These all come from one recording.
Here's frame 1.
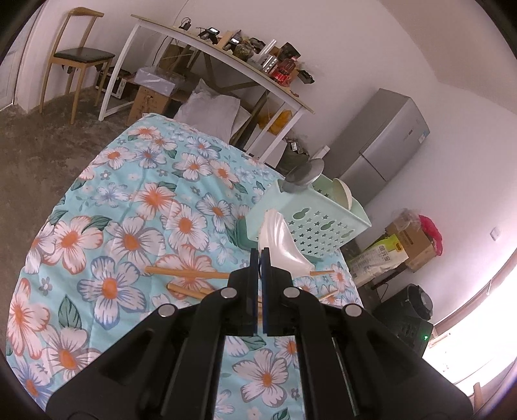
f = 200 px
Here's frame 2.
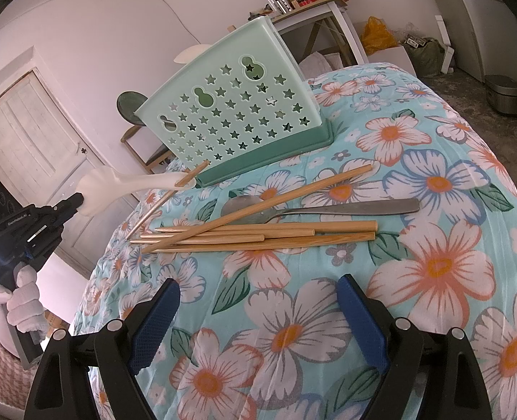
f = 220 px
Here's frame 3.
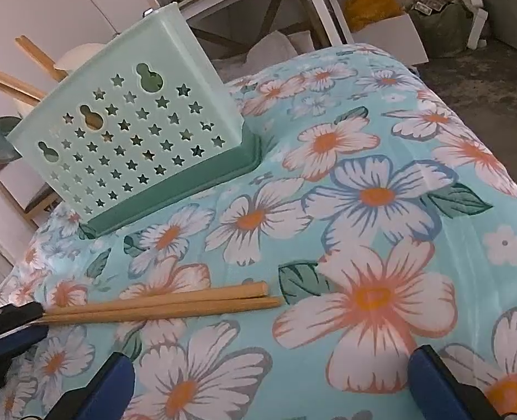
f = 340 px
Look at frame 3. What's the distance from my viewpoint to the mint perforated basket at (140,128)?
Depth: 24.6 centimetres.
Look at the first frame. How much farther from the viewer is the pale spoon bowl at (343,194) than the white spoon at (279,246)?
The pale spoon bowl at (343,194) is 12.2 centimetres farther back.
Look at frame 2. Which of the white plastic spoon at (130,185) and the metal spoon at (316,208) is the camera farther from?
The white plastic spoon, by depth.
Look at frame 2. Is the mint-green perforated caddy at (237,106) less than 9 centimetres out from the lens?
no
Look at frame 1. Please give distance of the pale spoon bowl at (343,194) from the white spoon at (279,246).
It's about 16.8 centimetres.
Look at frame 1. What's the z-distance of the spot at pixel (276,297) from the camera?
Close to 8.0 centimetres.
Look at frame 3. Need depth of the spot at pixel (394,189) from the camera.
It's about 15.8 centimetres away.
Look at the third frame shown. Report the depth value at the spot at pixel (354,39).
156.0 centimetres, roughly.
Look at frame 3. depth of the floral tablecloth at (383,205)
15.4 centimetres, roughly.
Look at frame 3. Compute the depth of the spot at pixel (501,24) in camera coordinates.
Approximately 136.1 centimetres.
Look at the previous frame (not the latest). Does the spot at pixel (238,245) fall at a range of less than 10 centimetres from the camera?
no
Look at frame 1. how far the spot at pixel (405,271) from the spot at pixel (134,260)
That's roughly 206.0 centimetres.
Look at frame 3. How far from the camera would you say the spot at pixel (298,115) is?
Maybe 28.2 centimetres.
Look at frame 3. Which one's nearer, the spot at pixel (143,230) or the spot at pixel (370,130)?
Should be the spot at pixel (370,130).
